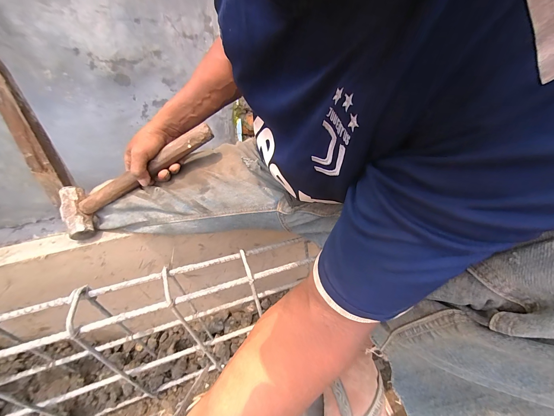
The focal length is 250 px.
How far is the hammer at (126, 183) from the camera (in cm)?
44.5
